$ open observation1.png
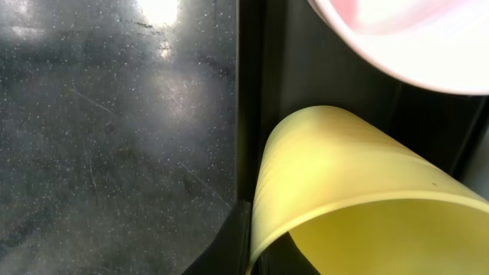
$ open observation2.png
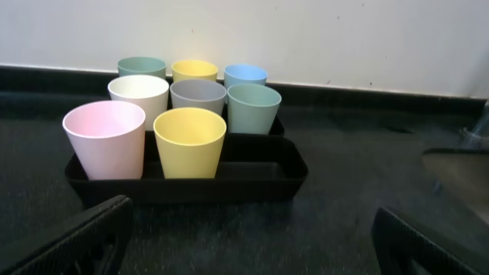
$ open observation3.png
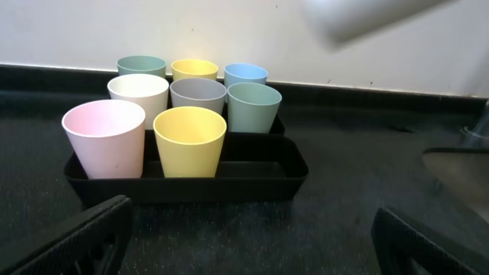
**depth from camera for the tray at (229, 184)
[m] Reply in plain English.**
Looks like 0.272 meters.

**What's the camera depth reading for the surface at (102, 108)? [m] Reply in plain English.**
It's 0.267 meters away.

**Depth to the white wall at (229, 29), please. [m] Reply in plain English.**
Estimated at 0.450 meters.

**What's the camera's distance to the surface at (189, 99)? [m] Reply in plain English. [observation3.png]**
Estimated at 0.312 meters.

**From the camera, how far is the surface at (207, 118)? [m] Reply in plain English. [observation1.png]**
About 0.145 meters.

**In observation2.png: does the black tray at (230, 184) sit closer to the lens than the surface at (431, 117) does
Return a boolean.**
True

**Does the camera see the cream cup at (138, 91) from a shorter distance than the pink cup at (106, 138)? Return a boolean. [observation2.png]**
False

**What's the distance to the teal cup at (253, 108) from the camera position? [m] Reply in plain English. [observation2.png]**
Depth: 0.329 meters.

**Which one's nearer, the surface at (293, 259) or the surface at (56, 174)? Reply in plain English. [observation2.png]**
The surface at (293, 259), I think.

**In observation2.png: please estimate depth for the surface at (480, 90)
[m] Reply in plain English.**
It's roughly 0.618 meters from the lens.

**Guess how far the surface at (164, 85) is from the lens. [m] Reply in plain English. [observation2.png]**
The surface at (164, 85) sits about 0.346 meters away.

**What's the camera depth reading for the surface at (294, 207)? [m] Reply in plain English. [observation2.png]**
The surface at (294, 207) sits about 0.304 meters away.

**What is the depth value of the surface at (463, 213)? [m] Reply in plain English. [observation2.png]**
Roughly 0.337 meters from the viewpoint.

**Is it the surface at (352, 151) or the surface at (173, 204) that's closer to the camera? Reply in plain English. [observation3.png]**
The surface at (173, 204) is nearer the lens.

